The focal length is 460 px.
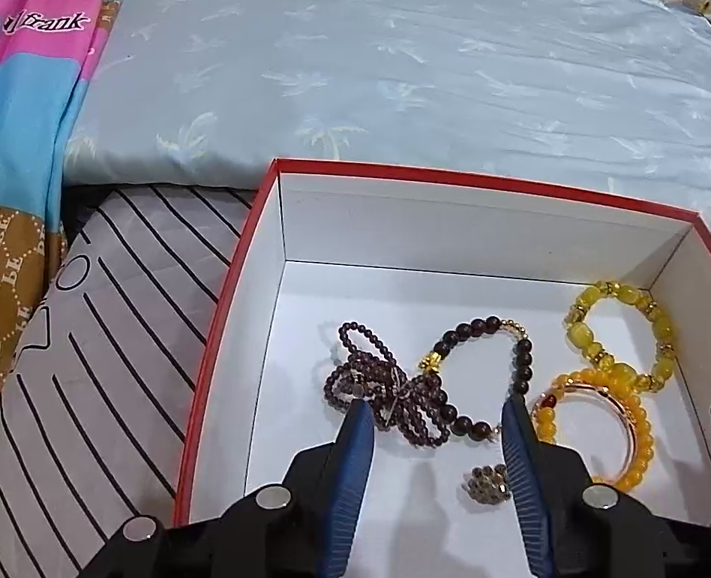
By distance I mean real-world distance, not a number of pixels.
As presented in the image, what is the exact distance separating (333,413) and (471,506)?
0.227 feet

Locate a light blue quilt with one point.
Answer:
(473,65)

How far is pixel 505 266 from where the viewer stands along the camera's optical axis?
0.788 ft

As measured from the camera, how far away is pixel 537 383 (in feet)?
0.662

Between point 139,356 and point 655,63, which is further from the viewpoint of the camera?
point 655,63

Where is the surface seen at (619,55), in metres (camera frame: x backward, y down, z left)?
(-0.465, -0.305, -0.324)

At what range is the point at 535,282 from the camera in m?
0.244

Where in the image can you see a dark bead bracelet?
(484,343)

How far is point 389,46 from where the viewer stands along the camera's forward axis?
1.207 ft

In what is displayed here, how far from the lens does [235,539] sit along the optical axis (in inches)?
2.67

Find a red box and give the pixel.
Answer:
(226,328)

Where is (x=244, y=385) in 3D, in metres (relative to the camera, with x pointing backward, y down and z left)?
(-0.175, 0.037, 0.044)

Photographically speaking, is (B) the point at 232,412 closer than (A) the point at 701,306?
Yes

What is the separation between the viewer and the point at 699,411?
18.6 cm

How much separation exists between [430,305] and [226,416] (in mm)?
122

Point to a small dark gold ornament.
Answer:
(486,483)

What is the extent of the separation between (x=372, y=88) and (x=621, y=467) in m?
0.283

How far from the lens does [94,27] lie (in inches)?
12.82

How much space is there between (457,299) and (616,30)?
625 millimetres

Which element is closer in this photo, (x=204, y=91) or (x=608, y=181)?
(x=608, y=181)

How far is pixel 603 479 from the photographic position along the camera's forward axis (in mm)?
169
